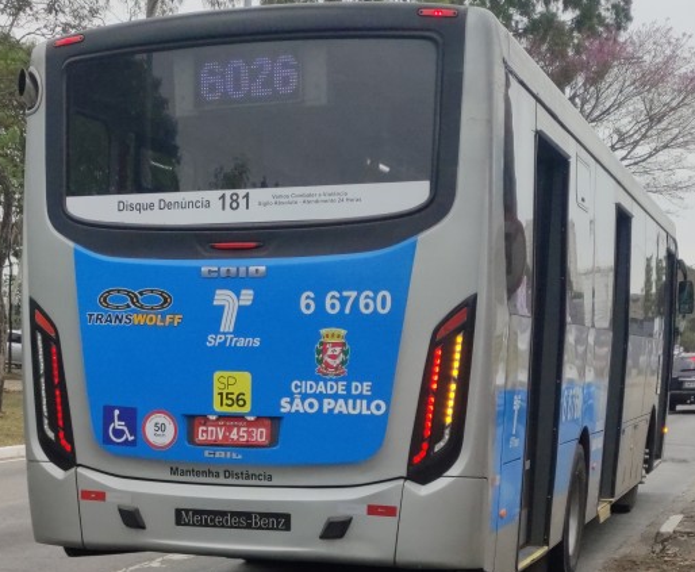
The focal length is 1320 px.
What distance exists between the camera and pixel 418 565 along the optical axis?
20.3ft

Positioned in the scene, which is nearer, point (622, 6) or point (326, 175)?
point (326, 175)

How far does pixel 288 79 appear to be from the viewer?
6.67 m

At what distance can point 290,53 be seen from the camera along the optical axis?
6677mm

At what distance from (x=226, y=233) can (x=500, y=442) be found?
172 centimetres

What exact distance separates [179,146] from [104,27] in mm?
848

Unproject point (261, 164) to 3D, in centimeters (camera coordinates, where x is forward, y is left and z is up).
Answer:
(663, 43, 61)

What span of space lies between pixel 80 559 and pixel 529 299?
412cm

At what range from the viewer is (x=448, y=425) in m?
6.25

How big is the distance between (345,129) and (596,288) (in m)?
3.57

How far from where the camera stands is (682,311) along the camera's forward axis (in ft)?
53.9

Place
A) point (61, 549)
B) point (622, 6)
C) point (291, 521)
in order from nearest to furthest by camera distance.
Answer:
point (291, 521), point (61, 549), point (622, 6)

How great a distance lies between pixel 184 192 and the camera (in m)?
6.74

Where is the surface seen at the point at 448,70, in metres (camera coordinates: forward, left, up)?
(6.41, -0.49, 1.04)

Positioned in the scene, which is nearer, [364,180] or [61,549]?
[364,180]

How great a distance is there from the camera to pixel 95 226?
688 cm

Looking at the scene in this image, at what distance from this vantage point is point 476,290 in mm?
6271

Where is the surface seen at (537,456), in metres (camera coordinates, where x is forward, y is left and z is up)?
(7.97, -1.14, -1.02)

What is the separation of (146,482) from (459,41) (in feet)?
8.79

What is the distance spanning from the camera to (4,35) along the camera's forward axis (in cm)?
2235

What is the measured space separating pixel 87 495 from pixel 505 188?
2.62m

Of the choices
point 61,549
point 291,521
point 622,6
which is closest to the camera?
point 291,521

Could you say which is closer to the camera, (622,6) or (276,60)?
(276,60)
